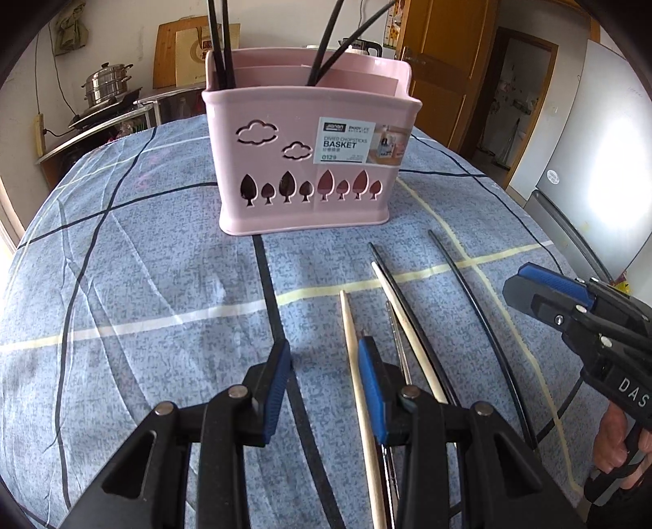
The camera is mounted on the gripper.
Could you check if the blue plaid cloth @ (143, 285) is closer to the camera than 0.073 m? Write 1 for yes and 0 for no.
0
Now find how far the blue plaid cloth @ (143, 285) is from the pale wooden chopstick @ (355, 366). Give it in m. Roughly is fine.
Roughly 0.15 m
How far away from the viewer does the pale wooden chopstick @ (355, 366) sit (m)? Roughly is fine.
Roughly 0.13 m
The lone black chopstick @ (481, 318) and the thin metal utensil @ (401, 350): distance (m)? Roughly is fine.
Roughly 0.07 m
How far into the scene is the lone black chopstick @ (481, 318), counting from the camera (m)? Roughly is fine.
Roughly 0.15 m
